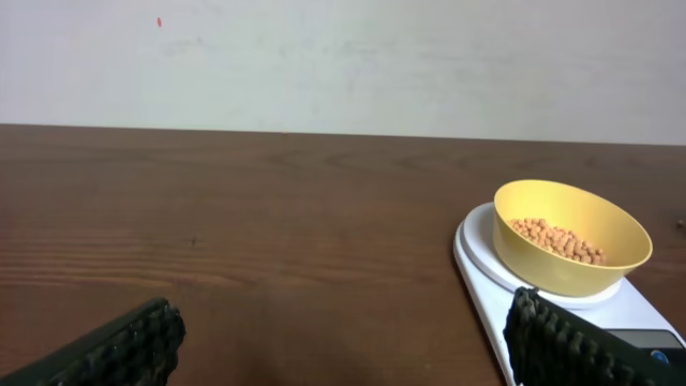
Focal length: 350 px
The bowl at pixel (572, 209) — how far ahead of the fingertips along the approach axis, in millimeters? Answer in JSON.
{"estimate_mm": 224}
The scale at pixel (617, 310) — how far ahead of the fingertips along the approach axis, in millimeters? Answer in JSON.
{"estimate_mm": 145}
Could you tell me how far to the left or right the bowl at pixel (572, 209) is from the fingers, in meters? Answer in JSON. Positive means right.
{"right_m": 0.220}
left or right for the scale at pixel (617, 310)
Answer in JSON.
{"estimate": "right"}
